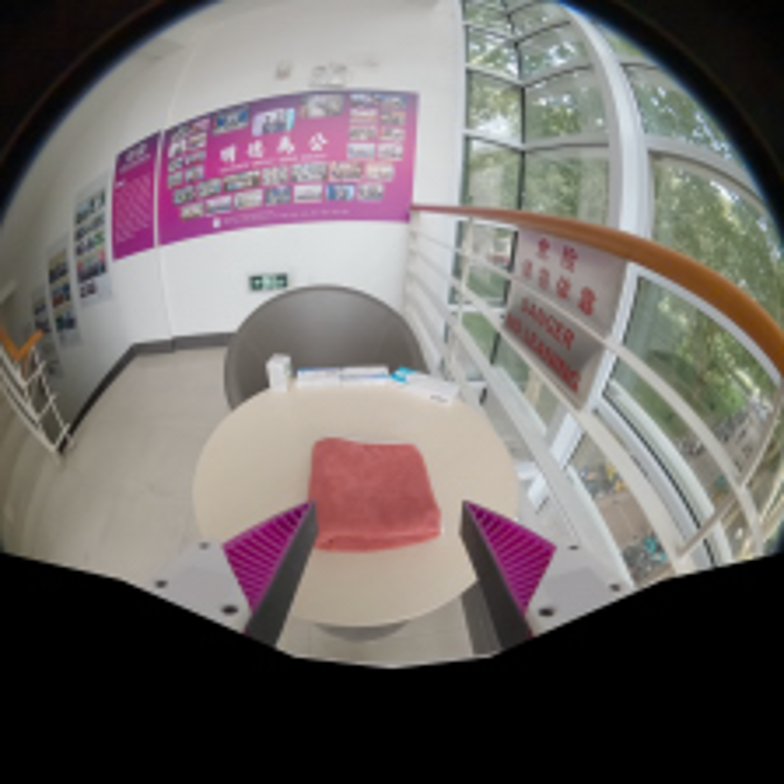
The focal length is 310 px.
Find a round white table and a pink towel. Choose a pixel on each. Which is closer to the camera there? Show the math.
Round white table: at (264, 474), depth ≈ 48.5 cm
Pink towel: at (376, 488), depth ≈ 43.1 cm
Comparison: 43.1 < 48.5
Closer to the camera: pink towel
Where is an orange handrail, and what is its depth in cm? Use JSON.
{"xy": [617, 243], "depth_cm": 33.9}
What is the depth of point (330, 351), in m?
1.30
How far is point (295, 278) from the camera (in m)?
2.28
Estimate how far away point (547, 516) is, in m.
1.90
